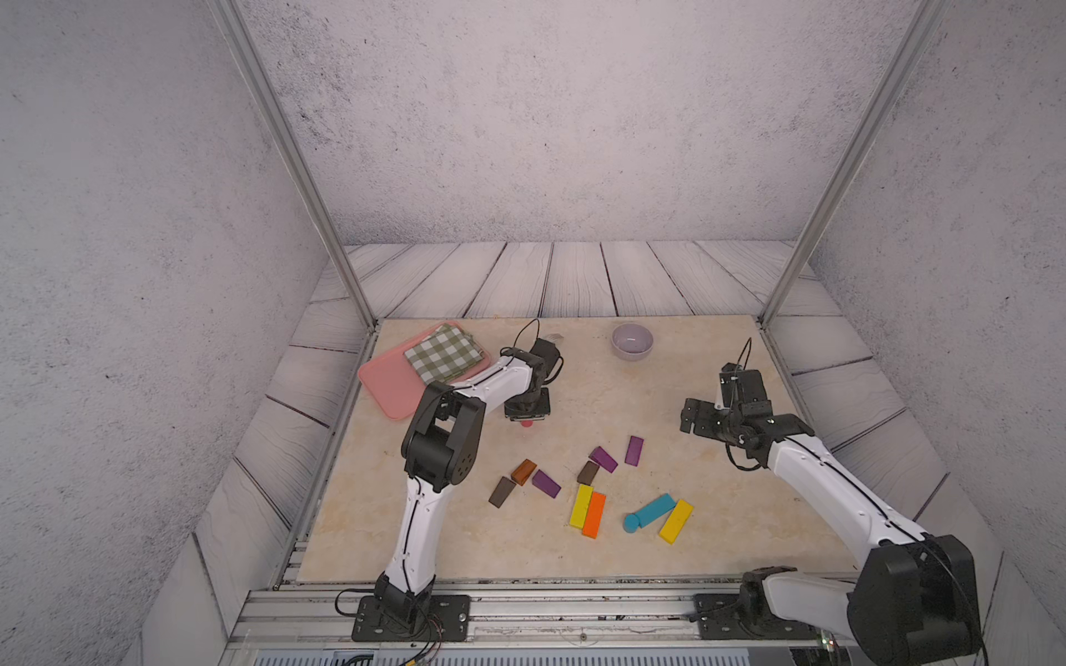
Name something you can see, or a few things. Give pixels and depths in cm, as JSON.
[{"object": "purple block", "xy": [633, 456], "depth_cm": 94.9}, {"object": "lilac bowl", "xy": [632, 342], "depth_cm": 113.9}, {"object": "orange brown block", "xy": [522, 474], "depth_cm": 91.8}, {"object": "teal cylinder block", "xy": [659, 507], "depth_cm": 87.8}, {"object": "yellow long block", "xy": [675, 521], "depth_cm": 85.1}, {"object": "aluminium base rail", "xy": [546, 622], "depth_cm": 75.3}]
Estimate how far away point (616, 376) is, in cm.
110.8
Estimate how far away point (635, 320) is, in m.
1.25
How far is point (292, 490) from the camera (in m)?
0.91
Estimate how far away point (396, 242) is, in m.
1.08
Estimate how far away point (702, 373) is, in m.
1.12
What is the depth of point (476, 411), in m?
0.58
